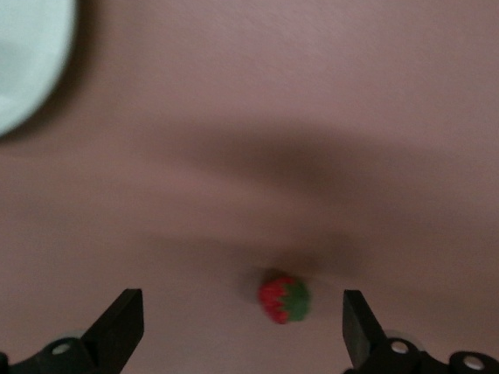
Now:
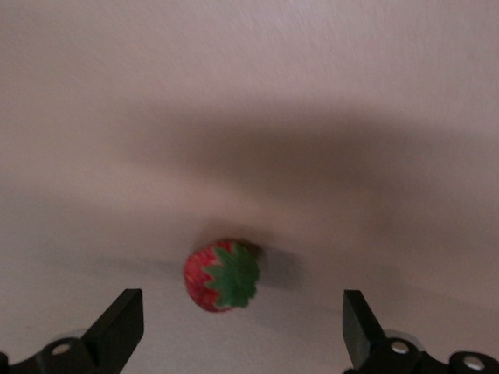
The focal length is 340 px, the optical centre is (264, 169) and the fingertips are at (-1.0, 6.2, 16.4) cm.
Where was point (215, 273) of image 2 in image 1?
[284, 301]
